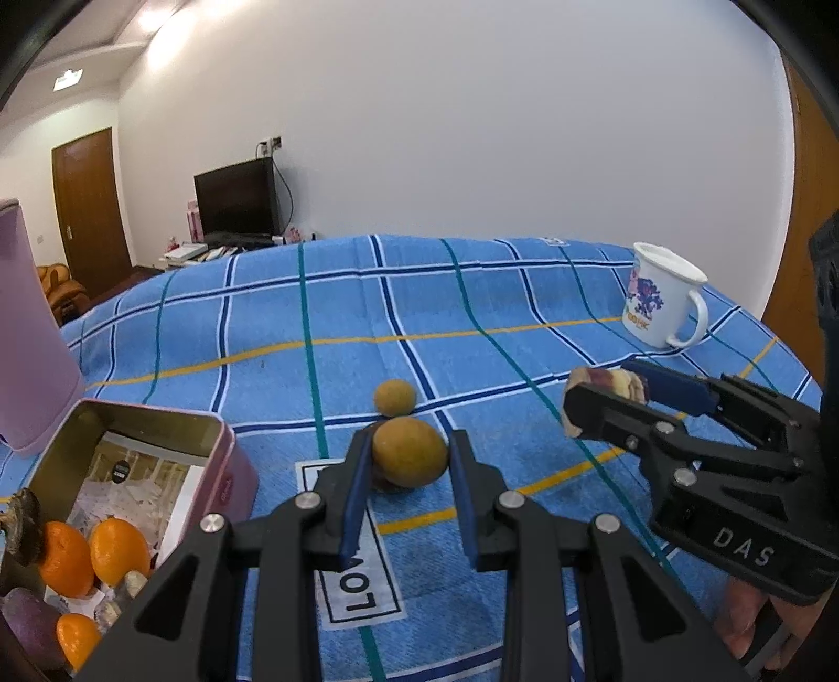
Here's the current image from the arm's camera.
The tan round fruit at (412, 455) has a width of 2.4 centimetres.
